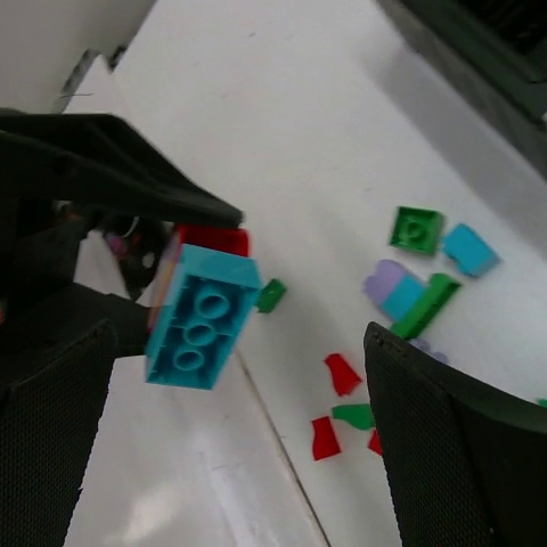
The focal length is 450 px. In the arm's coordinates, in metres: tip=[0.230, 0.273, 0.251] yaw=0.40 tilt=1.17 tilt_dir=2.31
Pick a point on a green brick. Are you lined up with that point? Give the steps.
Green brick: at (418, 227)
Where the gripper would land if lowered straight down: (446, 345)
Offset right in the picture ≈ -0.010 m
Offset up in the picture ≈ 0.089 m
Picture right, in the arm's axes = (cos(yaw), sin(yaw)) = (cos(0.40), sin(0.40)) = (0.921, 0.389)
Picture up, in the arm's axes = (-sin(yaw), cos(yaw)) = (-0.389, 0.921)
Move = offset right × picture right + offset up × picture up = -0.010 × (0.921, 0.389) + 0.089 × (-0.389, 0.921) = (-0.044, 0.078) m
Target = tip + move = (0.230, 0.273) + (-0.044, 0.078) = (0.186, 0.351) m
Distance to move = √((-0.044)² + 0.078²) = 0.090 m
Lined up (within 0.02 m)? 0.090 ≥ 0.02, so no
